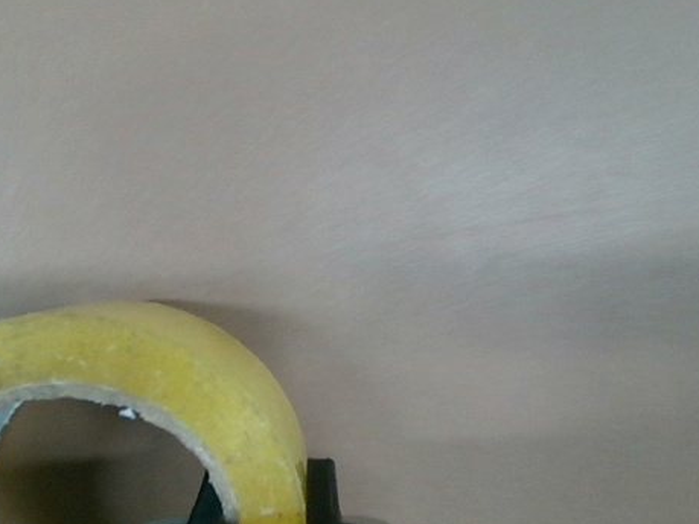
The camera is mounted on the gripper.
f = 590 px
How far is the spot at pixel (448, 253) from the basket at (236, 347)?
No basket in view, so I can't say.
